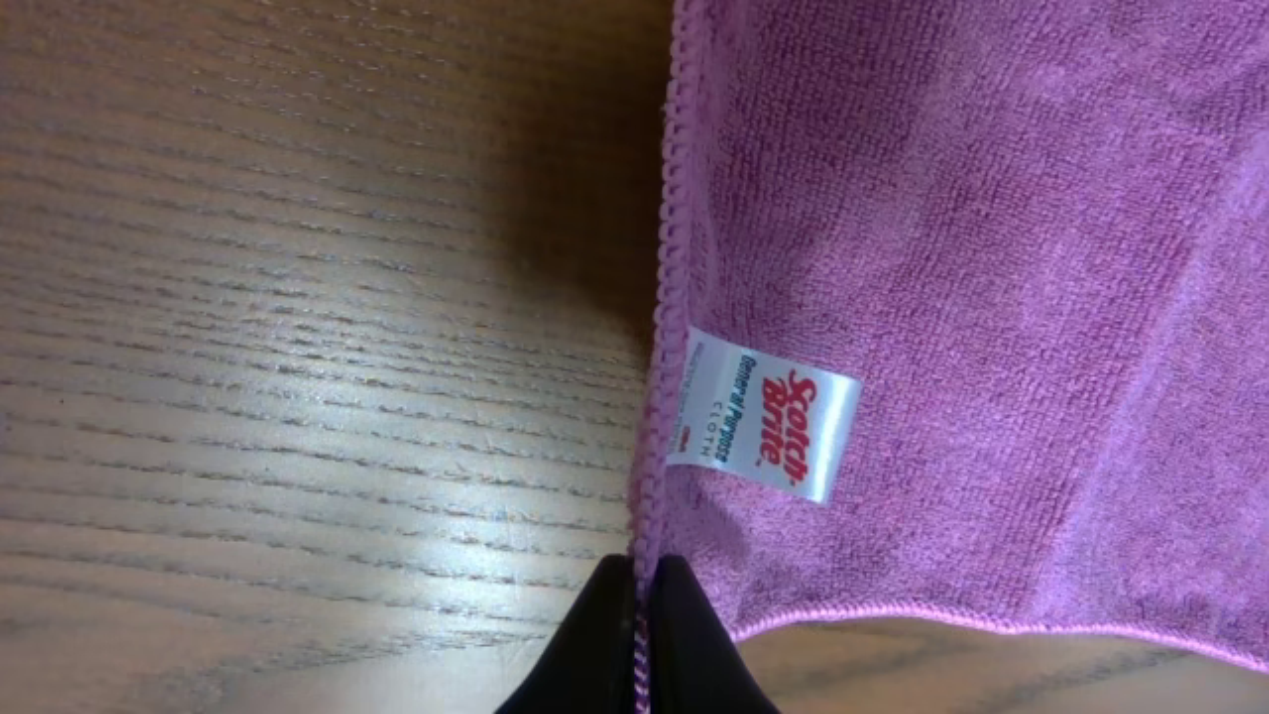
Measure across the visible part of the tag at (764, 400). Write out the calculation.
True span ≈ 2.6 cm
Opposite edges: (743, 476), (776, 357)
Apparent span = √((776 − 743)² + (476 − 357)²) = 123 px
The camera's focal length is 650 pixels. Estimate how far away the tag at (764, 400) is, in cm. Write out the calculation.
Distance = focal length × true span ÷ apparent span = 650 × 2.6 ÷ 123 = 13.7 cm
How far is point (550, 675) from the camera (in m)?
0.060
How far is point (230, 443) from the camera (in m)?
0.127
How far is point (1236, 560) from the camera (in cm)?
17.3
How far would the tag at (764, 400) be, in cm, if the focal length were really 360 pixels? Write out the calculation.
Distance = focal length × true span ÷ apparent span = 360 × 2.6 ÷ 123 = 7.6 cm
